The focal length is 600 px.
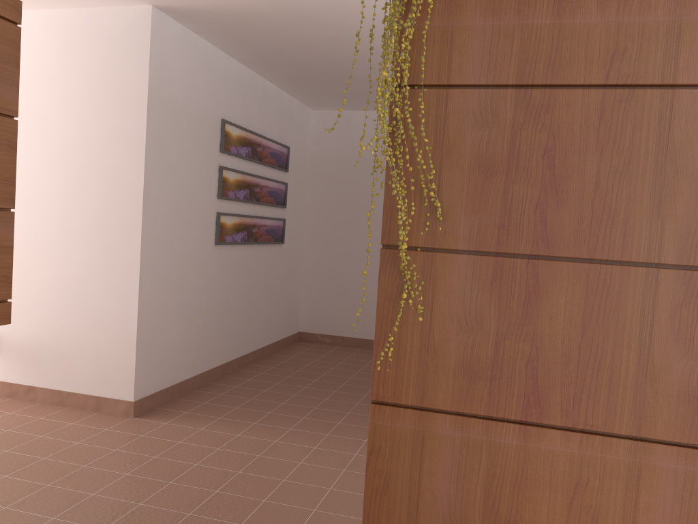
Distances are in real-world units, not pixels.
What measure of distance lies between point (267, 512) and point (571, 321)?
5.74ft

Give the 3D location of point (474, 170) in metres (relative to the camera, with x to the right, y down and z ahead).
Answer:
(0.30, -0.22, 1.47)

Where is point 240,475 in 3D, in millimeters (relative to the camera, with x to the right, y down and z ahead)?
(-531, 1049, 2969)

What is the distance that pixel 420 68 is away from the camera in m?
1.49

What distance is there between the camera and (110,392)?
3770 mm

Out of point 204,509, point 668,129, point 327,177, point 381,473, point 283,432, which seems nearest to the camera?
point 668,129

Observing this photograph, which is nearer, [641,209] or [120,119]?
[641,209]

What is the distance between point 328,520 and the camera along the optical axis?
257 cm

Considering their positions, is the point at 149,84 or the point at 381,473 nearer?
the point at 381,473

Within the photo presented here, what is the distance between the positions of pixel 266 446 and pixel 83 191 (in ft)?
6.35

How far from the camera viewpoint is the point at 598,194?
1.39m

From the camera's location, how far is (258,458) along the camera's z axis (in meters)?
3.21

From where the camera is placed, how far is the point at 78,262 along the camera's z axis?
3800mm

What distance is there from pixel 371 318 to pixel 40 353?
3354 millimetres

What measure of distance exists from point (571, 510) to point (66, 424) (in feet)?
9.98

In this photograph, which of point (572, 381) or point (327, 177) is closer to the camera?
point (572, 381)

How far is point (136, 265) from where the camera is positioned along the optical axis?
369 cm

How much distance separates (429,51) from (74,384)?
3312 mm

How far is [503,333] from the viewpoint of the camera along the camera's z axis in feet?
4.79

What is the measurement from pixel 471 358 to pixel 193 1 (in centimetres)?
292

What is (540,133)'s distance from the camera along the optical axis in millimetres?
1422

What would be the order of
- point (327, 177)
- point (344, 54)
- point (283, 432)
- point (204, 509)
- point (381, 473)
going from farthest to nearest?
1. point (327, 177)
2. point (344, 54)
3. point (283, 432)
4. point (204, 509)
5. point (381, 473)

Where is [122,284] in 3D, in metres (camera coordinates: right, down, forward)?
(-1.40, 0.14, 3.72)
